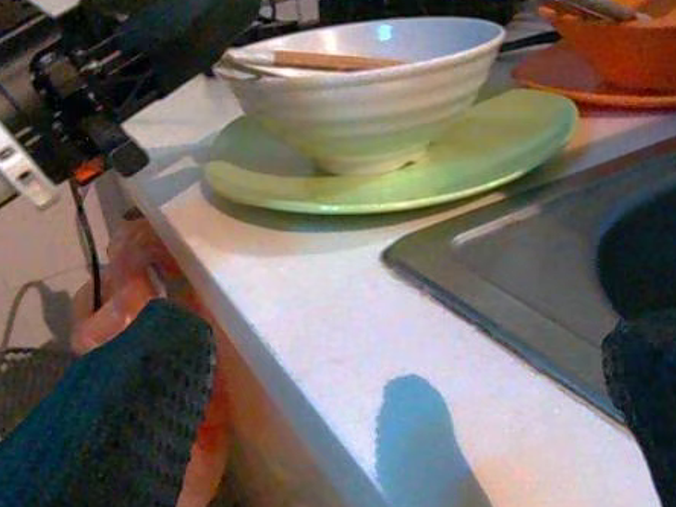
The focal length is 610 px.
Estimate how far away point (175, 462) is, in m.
0.084
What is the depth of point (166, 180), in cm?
40.4
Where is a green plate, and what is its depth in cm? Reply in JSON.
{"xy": [521, 127], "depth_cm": 35.5}
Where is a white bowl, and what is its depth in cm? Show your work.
Pixel: (369, 122)
Edge pixels: (245, 111), (480, 85)
Apparent size = √((480 − 245)² + (111 − 85)²) = 236 px
Actual size ≈ 11.9 cm
Depth = focal length × actual size ÷ apparent size = 610 × 11.9 ÷ 236 = 30.8 cm
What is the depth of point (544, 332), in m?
0.202
